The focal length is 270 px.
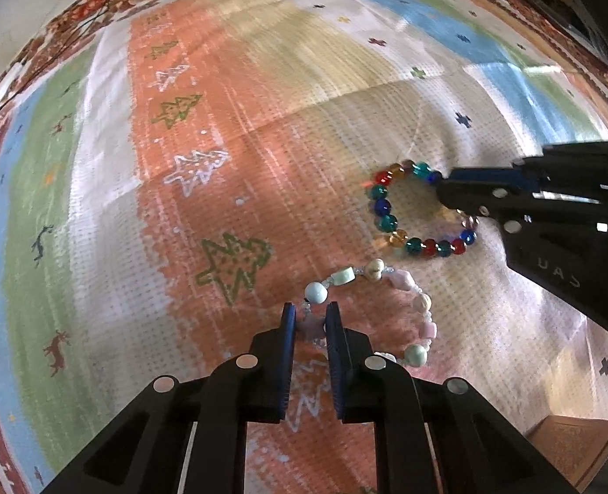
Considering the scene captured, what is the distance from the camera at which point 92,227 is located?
0.139 metres

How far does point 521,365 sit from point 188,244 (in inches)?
8.01

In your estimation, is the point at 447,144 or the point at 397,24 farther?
the point at 397,24

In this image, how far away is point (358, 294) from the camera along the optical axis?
0.128m

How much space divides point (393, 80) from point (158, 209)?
0.193 m

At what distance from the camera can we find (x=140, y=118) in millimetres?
172

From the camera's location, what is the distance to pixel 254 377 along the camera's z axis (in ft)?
0.241

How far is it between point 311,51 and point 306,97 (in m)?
0.066

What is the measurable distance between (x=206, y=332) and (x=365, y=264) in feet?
0.283

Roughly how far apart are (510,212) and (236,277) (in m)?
0.134

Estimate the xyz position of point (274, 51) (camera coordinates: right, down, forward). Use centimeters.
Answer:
(-2.7, -17.2, 19.1)

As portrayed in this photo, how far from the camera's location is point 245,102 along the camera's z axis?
0.170 m

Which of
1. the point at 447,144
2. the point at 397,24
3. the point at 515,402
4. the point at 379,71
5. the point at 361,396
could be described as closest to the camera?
the point at 361,396

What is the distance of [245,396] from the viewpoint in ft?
0.219

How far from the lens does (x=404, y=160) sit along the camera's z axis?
0.493ft

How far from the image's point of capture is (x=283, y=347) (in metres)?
0.087

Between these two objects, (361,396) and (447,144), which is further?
(447,144)

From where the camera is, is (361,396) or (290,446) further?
(290,446)

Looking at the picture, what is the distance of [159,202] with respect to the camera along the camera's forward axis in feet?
0.475

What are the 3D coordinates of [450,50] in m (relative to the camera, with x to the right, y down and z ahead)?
(0.154, -0.211, 0.198)

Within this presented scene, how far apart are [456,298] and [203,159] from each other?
169mm

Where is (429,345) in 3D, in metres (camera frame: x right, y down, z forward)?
(0.062, 0.049, 0.117)

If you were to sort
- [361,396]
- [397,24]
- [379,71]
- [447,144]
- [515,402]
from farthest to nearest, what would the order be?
[397,24]
[379,71]
[447,144]
[515,402]
[361,396]
